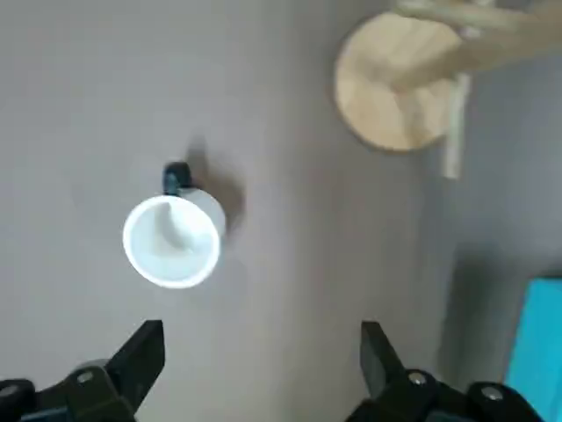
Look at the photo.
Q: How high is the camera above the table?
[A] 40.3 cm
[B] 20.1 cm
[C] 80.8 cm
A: A
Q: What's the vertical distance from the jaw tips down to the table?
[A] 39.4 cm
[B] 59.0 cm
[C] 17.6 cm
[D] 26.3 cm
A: D
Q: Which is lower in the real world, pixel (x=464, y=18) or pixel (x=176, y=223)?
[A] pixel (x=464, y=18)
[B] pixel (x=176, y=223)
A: B
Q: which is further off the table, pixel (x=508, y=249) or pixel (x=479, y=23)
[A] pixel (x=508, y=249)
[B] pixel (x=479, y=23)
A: B
